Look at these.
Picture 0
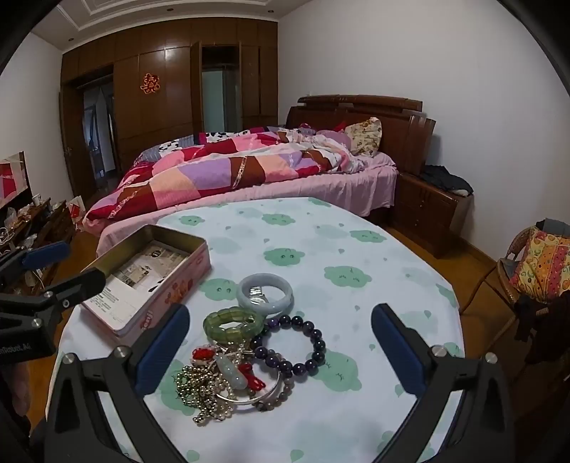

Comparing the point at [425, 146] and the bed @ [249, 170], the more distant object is the point at [425, 146].
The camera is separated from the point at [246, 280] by 290 mm.
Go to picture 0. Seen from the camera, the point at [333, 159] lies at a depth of 1277 mm.
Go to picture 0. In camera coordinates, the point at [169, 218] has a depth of 459 mm.
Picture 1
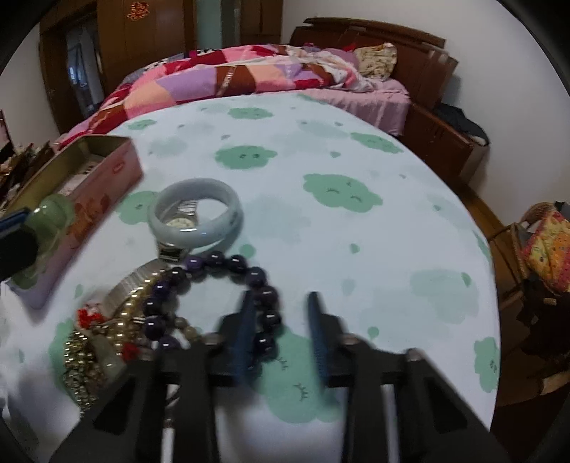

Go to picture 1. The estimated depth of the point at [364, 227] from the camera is 159 mm.
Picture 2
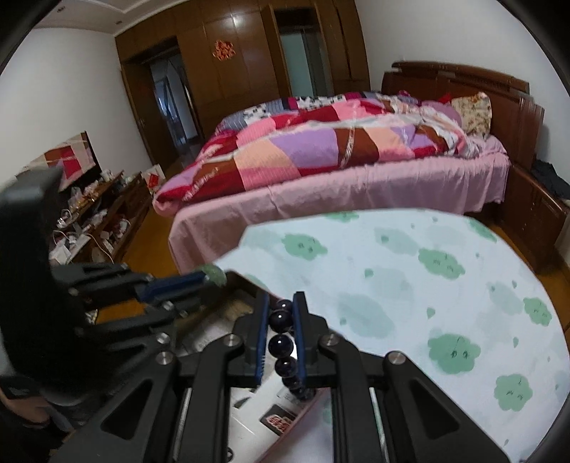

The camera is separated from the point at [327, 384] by 64 mm.
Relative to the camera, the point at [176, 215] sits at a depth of 810 mm.
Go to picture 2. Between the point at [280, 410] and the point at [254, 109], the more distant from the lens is the point at [254, 109].
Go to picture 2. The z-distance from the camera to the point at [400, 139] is 792 mm.
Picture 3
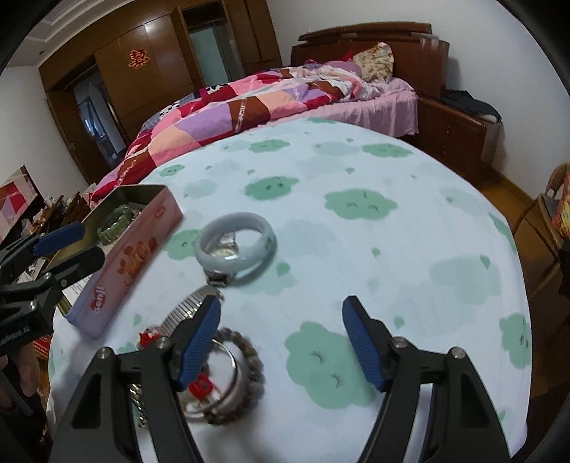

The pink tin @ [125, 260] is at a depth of 188 mm.
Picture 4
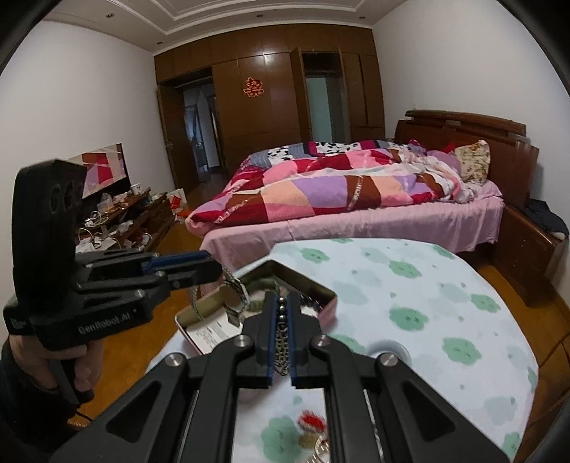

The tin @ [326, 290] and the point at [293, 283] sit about 73 mm from each other.
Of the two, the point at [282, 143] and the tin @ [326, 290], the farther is the point at [282, 143].
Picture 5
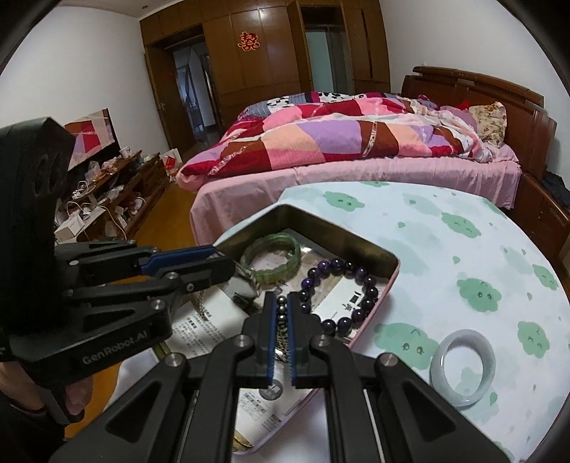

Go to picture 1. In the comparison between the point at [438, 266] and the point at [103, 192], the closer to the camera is the point at [438, 266].
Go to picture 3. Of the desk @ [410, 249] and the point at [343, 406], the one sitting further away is the desk @ [410, 249].
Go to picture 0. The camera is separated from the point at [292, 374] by 184 mm.
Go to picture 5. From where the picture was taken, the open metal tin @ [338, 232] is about 212 mm away.
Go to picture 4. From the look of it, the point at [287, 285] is 380 mm from the camera.
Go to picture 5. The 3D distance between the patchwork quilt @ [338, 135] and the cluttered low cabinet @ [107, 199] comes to 1524 mm.
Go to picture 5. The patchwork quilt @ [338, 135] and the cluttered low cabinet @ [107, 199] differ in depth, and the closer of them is the patchwork quilt.
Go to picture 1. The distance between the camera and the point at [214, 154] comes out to 218 mm.
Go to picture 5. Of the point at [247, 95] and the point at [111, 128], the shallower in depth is the point at [111, 128].
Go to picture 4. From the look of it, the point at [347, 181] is 996 mm from the camera.
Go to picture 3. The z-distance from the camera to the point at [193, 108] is 944 mm.
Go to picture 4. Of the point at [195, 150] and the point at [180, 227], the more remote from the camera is the point at [195, 150].
